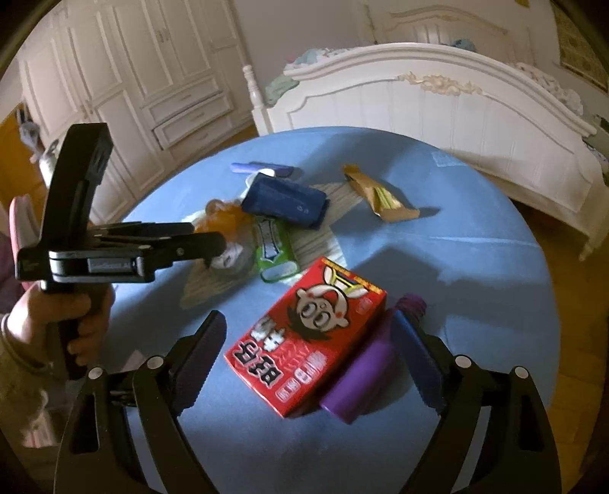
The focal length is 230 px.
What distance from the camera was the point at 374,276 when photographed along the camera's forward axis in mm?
167

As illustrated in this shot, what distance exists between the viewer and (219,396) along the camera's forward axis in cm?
13.1

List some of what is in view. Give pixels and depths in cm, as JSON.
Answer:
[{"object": "red carton", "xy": [306, 334], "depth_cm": 11.6}]

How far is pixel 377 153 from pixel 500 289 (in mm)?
220

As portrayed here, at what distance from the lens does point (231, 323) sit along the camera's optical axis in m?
0.17

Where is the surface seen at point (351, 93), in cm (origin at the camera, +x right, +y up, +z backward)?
(19.2, 66.7, -80.8)

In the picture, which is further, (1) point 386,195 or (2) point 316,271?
(1) point 386,195

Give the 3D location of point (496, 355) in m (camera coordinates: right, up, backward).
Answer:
(0.122, -0.065, -0.103)

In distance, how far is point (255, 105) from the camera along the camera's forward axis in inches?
43.31

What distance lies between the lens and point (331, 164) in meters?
0.28

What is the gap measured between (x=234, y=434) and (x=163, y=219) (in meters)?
0.29

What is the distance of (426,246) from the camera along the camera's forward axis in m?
0.17

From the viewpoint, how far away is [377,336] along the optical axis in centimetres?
11.9

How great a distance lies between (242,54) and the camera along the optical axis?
71.25 inches

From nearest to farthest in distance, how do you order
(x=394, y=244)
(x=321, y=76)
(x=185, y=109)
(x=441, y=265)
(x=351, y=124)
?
(x=441, y=265) → (x=394, y=244) → (x=321, y=76) → (x=351, y=124) → (x=185, y=109)

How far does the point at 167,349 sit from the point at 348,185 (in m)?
0.24

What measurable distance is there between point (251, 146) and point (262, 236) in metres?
0.26

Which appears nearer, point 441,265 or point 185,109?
point 441,265
